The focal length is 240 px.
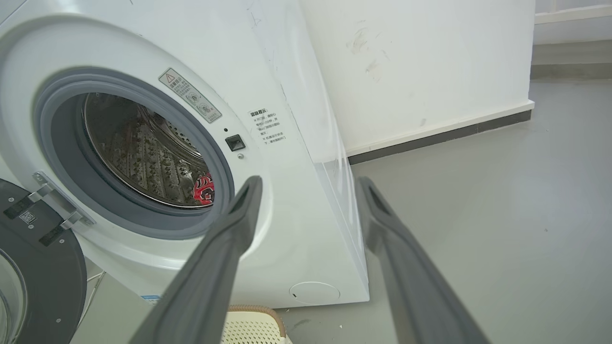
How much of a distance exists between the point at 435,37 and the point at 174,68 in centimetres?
78.1

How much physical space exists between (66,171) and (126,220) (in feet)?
0.46

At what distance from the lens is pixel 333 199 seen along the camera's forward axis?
1.311 feet

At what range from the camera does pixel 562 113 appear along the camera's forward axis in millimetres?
803

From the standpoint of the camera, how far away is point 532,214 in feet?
1.90

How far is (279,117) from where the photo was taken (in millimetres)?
291

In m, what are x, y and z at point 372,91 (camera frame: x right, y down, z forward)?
(0.247, -0.285, 0.851)

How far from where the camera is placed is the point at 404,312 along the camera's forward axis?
61mm

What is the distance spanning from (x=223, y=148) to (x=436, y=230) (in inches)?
23.97

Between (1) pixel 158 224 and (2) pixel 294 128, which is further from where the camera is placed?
(1) pixel 158 224

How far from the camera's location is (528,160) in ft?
2.34

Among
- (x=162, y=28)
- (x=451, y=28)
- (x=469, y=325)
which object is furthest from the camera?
(x=451, y=28)

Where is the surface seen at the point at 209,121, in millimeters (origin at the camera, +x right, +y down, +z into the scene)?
(-131, -68, 325)

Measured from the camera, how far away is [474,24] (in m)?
0.69

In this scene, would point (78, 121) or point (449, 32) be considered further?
point (449, 32)

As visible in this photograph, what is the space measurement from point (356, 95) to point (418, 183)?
1.268ft

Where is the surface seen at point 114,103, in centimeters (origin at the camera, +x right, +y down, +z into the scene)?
(-50.9, -17.8, 61.5)

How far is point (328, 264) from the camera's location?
0.47m

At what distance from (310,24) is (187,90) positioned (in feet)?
1.97

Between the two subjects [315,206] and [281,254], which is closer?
[315,206]

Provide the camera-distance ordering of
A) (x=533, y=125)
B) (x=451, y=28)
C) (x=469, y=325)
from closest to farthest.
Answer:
(x=469, y=325) → (x=451, y=28) → (x=533, y=125)

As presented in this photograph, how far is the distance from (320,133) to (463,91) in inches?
26.74

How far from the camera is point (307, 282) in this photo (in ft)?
1.68
